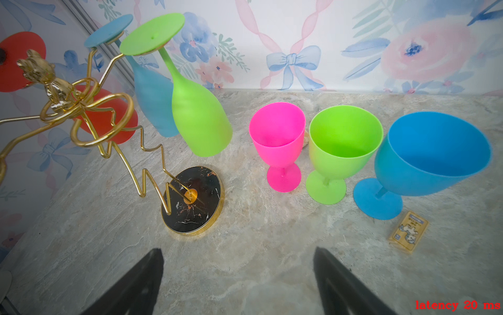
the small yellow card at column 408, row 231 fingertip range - 333 millimetres.
